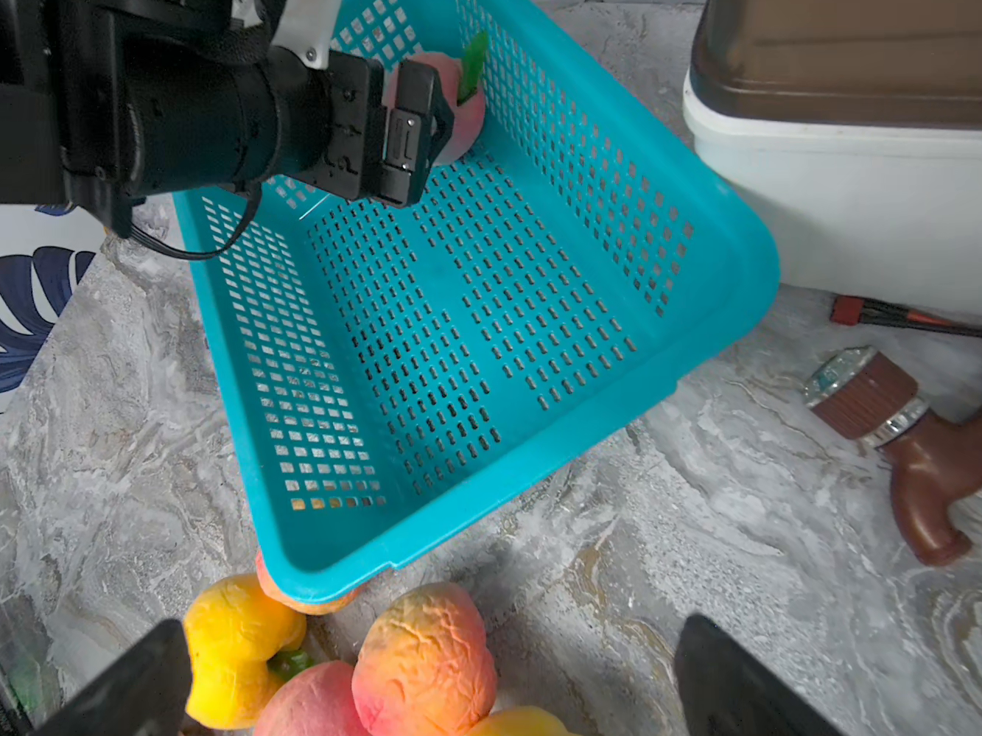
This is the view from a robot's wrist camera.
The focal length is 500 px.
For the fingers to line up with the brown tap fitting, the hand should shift 22 centimetres to the right.
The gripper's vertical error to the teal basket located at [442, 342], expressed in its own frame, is 6 centimetres down.
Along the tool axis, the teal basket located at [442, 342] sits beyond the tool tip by 26 centimetres.
